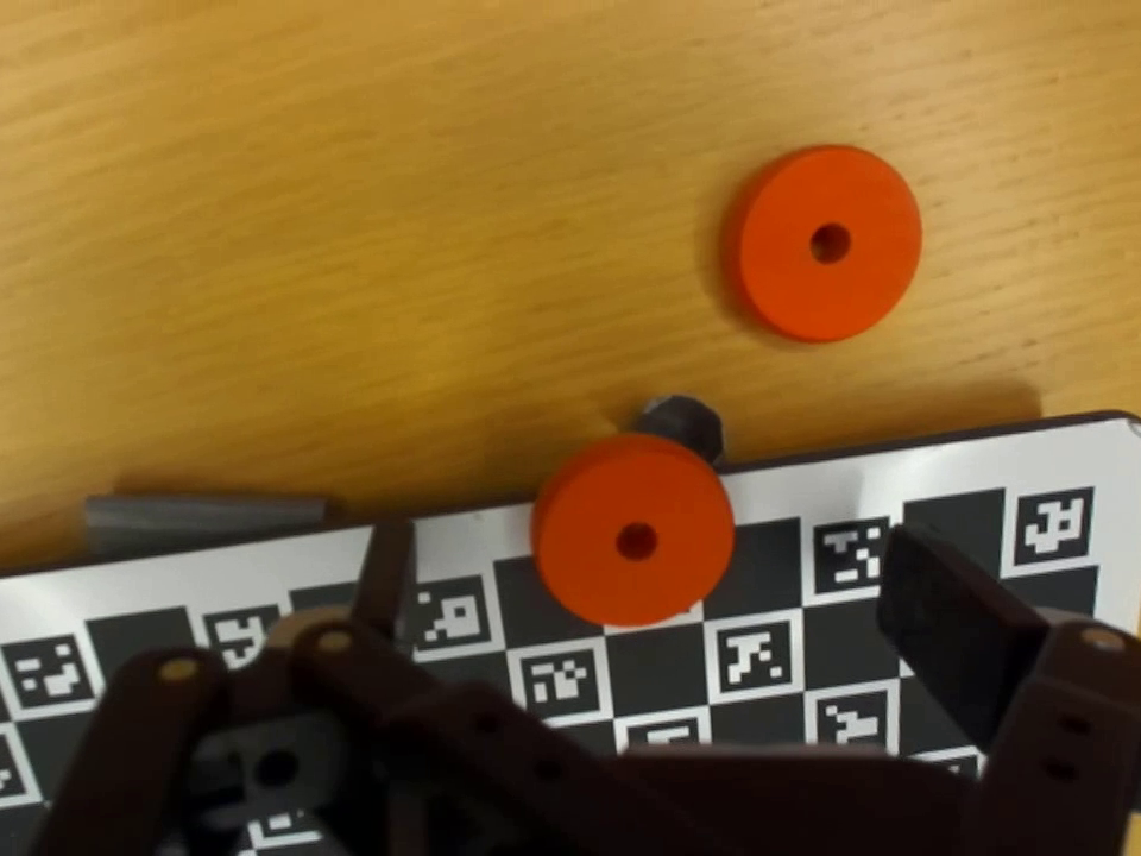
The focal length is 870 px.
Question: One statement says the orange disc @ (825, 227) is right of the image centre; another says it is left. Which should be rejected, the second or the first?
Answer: the second

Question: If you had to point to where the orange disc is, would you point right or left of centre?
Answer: right

